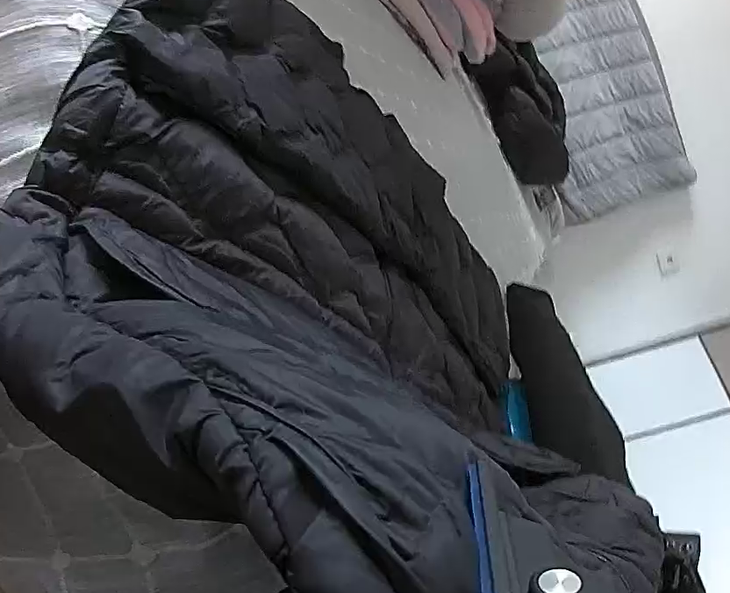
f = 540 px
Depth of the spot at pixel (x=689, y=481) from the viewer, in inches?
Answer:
52.7 in, roughly.
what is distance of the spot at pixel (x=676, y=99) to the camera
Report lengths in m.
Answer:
It's about 1.833 m away.
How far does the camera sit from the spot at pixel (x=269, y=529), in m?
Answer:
Maybe 0.079 m.
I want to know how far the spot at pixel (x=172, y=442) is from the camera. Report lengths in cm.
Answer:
Maybe 9.8 cm.
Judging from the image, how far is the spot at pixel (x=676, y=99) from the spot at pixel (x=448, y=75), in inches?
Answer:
Around 52.9 in, point to point.
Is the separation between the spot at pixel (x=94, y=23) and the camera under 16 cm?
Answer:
nope
